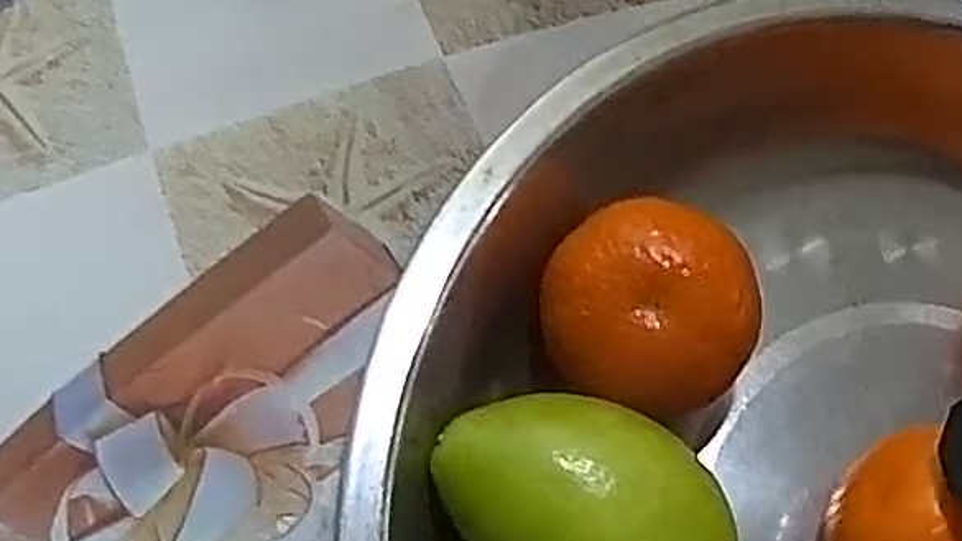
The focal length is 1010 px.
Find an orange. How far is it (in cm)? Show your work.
Position in the image: (650, 306)
Edges: (544, 267), (755, 341)
Span in the image = √((755 - 544)² + (341 - 267)²) = 224 px
Actual span ≈ 3.9 cm
Depth = focal length × actual span / span in the image = 1010 × 3.9 / 224 = 17.6 cm
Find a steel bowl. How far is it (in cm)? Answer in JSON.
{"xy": [888, 152], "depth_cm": 21.5}
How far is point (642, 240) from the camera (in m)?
0.172
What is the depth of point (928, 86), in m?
0.208
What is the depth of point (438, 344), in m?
0.165
